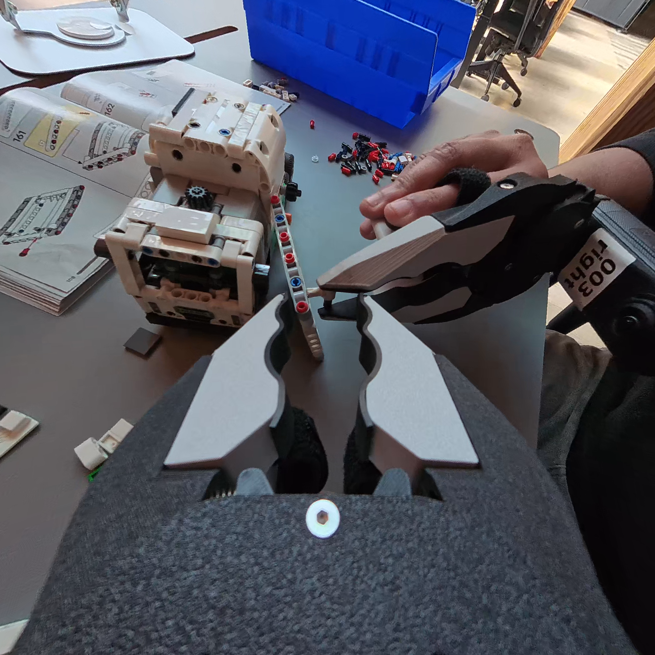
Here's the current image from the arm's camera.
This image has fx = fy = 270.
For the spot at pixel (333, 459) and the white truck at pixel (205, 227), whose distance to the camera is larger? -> spot at pixel (333, 459)
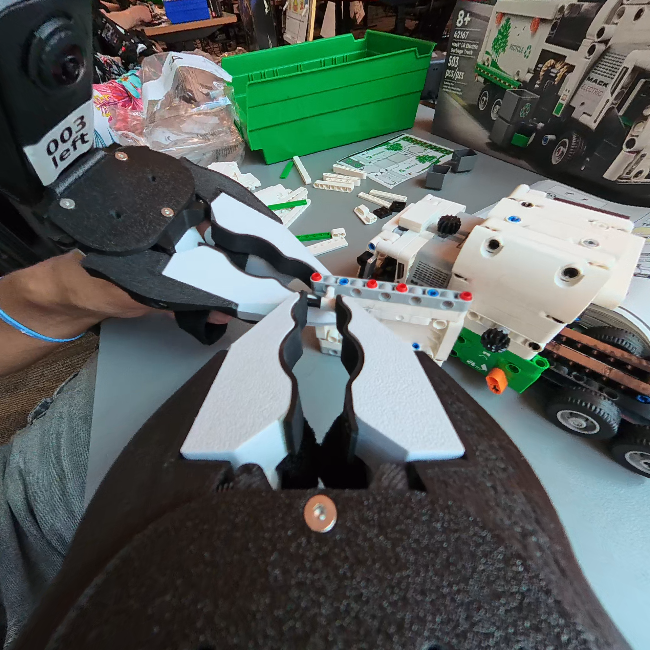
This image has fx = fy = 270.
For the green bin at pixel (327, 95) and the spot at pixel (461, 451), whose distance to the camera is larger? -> green bin at pixel (327, 95)
